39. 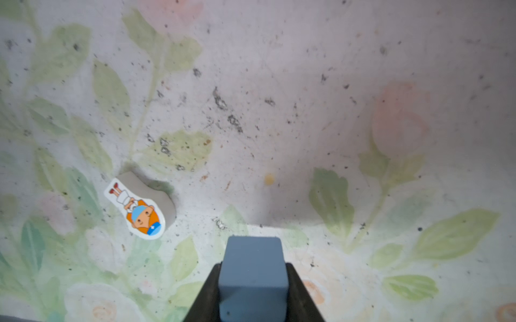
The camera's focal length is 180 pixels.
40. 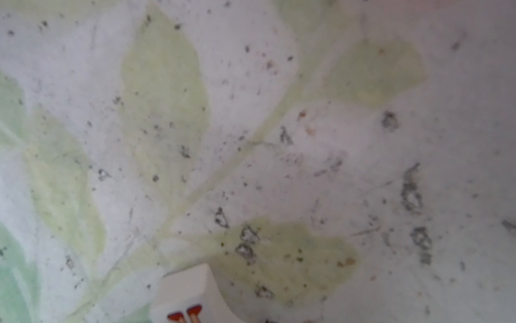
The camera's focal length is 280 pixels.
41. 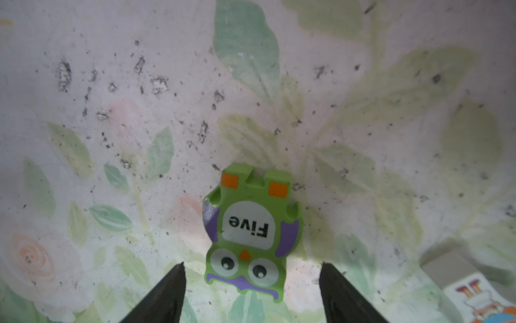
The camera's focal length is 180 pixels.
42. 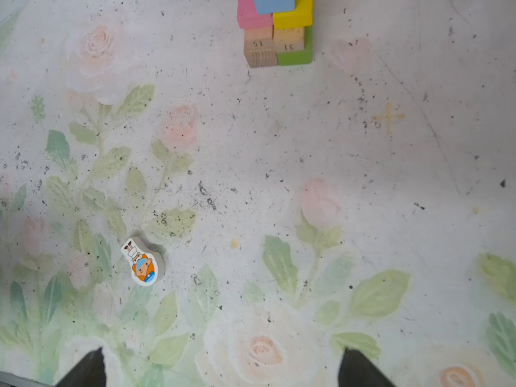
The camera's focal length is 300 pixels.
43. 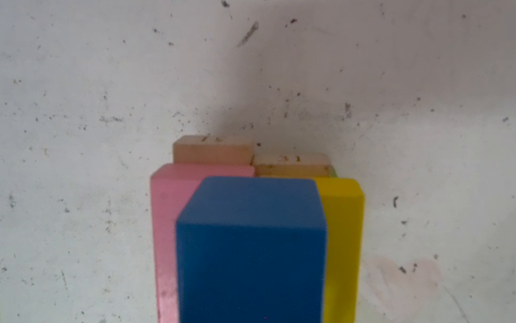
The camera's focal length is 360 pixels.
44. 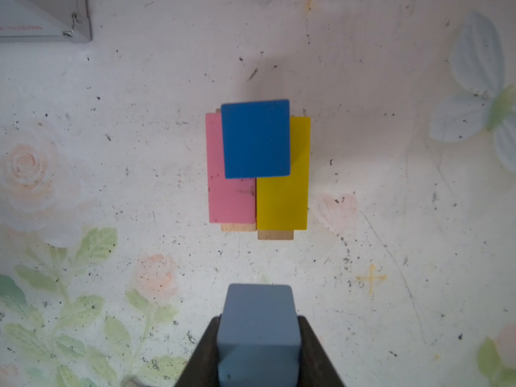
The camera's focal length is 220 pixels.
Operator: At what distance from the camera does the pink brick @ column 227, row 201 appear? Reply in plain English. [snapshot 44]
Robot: Relative to the camera, the pink brick @ column 227, row 201 sits at a depth of 5.1 inches.
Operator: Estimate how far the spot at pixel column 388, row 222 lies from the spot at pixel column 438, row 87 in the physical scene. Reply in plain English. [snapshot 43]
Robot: The distance separating the spot at pixel column 438, row 87 and the spot at pixel column 388, row 222 is roughly 2.2 inches.
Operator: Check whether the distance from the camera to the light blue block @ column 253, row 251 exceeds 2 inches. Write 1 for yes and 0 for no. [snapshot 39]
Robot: 1
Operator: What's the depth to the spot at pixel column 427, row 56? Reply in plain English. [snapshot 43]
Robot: Along the camera's viewing axis, the spot at pixel column 427, row 56 is 5.6 inches out.
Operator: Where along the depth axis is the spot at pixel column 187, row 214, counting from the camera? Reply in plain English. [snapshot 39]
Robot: From the lens, the spot at pixel column 187, row 214 is about 5.6 inches away.
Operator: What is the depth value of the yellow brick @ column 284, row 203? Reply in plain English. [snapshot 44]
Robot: The range from the camera to the yellow brick @ column 284, row 203 is 5.0 inches.
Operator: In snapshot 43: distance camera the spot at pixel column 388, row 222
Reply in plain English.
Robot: The estimated depth of the spot at pixel column 388, row 222 from the camera is 6.2 inches.
